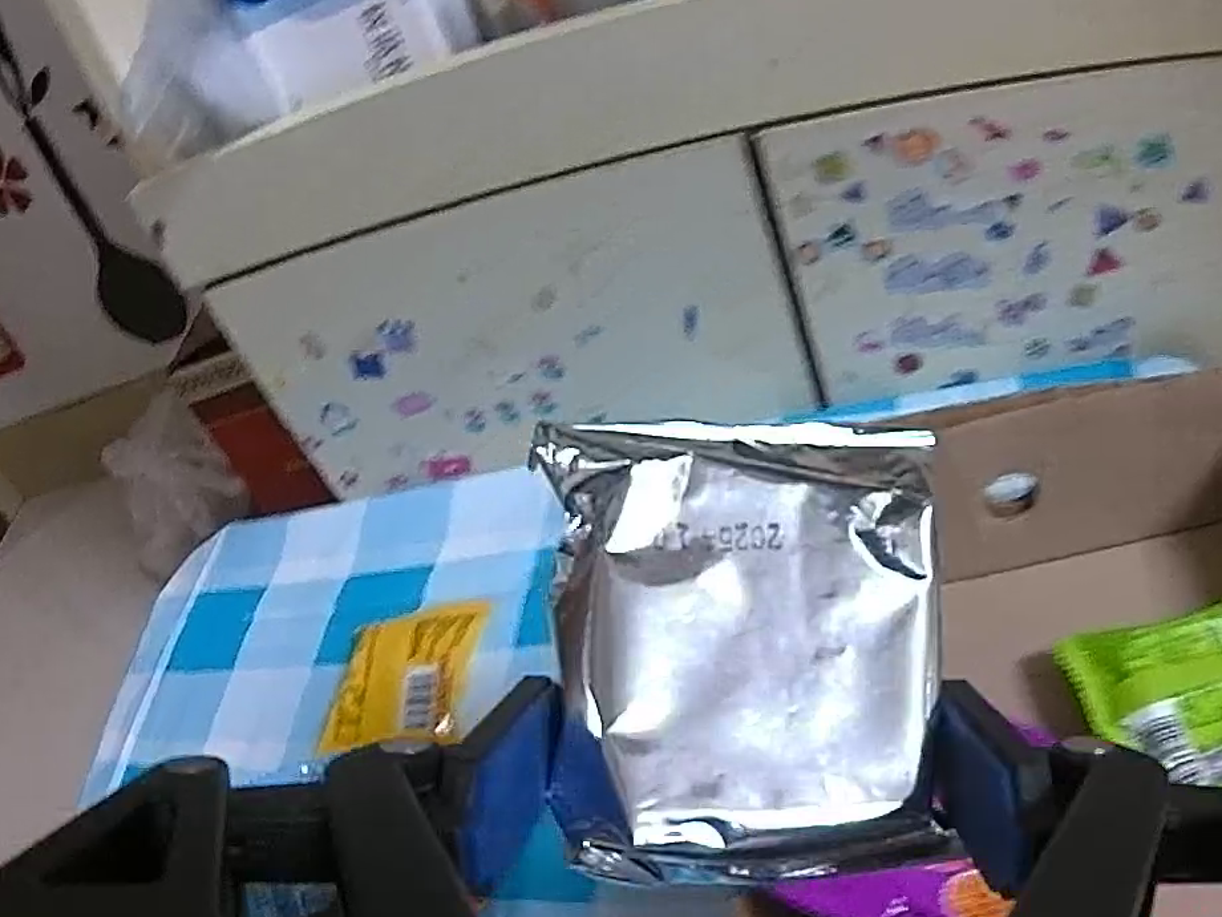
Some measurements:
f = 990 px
[request] To get to the green packet located at (1216, 690) in this view, which way must the silver foil packet located at (743, 582) slide, left or right?
[reply] right
[request] Is the silver foil packet located at (743, 582) too wide for gripper fingers that max out at 2.2 cm? (Y/N)
[reply] Y
[request] From the camera's point of view, does the green packet located at (1216, 690) need to move closer or farther to get to the silver foil packet located at (743, 582)?
[reply] closer
